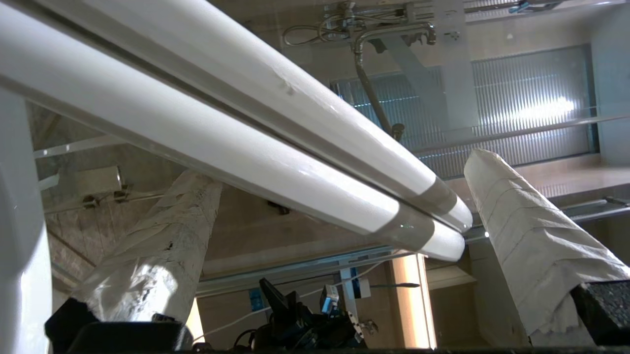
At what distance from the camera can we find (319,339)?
1.859ft

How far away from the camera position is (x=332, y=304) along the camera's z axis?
57.1cm

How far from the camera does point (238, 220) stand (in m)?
1.636
